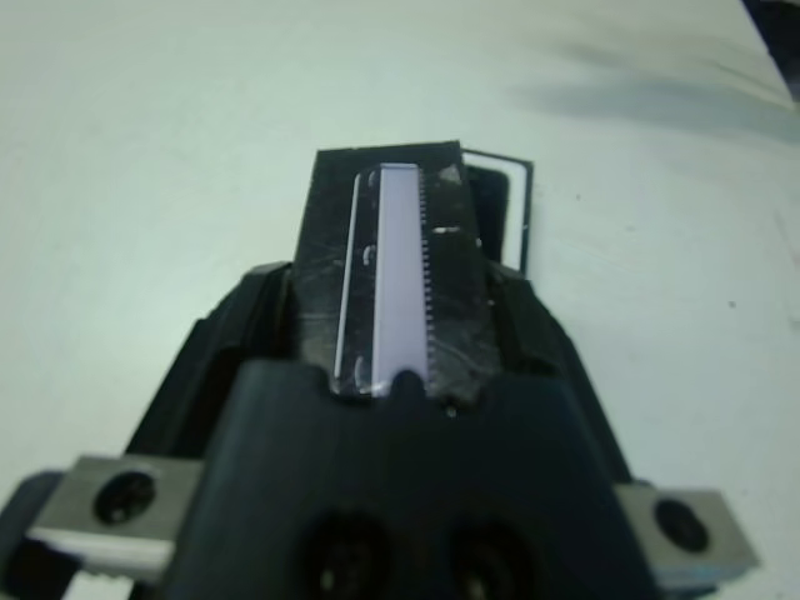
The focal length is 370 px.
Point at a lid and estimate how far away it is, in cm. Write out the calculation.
Location: (390, 281)
Edge pixels: (291, 283), (486, 272)
Span in pixels = sqrt((486 - 291)**2 + (283 - 272)**2) = 195 px
Real span ~ 5.1 cm
Depth = focal length * real span / span in pixels = 370 * 5.1 / 195 = 9.7 cm
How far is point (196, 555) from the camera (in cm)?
3.8
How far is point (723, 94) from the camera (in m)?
0.271
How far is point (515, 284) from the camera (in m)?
0.094
